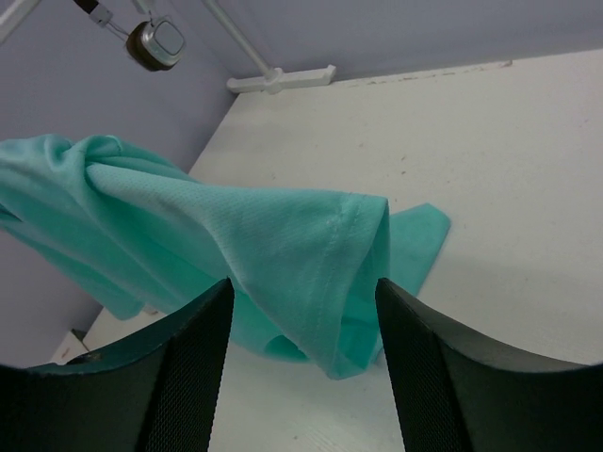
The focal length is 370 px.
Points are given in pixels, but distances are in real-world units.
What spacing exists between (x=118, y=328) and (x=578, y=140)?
2.705 feet

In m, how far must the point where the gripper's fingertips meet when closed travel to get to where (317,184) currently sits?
0.493

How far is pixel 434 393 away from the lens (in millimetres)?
82

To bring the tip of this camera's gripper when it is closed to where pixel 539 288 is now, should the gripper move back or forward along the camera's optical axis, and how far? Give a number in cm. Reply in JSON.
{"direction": "forward", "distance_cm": 22.3}

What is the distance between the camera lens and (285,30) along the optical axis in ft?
2.461

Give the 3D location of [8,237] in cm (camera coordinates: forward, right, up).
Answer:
(71.2, -58.4, -1.1)

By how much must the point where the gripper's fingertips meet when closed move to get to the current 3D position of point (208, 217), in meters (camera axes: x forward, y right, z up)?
(0.005, -0.040, 0.024)

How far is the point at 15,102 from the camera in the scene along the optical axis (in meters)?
0.683

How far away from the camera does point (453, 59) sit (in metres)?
0.614

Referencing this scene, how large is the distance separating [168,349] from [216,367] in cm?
4.0

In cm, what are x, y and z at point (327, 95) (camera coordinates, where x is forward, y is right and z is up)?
(75.0, 3.7, 27.7)

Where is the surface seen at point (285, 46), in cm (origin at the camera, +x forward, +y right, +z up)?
(79.0, -5.0, 39.8)

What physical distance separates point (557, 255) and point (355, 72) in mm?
541

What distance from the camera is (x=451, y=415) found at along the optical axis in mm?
72

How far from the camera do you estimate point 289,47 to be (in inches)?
31.04

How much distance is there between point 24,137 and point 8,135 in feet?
0.084

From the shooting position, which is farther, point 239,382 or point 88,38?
point 88,38

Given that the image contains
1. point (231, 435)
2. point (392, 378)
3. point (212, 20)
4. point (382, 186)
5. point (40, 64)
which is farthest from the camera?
point (212, 20)

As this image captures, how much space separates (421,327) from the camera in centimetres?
9.3

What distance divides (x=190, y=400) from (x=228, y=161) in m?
0.783

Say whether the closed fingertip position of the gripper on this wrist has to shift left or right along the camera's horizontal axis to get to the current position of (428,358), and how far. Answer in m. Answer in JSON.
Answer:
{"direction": "right", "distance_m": 0.029}

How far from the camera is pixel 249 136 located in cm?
83.7

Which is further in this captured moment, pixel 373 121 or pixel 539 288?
pixel 373 121

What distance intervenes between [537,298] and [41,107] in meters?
0.881

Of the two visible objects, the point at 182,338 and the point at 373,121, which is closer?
the point at 182,338

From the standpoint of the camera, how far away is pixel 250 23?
780 mm

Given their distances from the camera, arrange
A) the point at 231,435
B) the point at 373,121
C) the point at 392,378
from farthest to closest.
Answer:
1. the point at 373,121
2. the point at 231,435
3. the point at 392,378
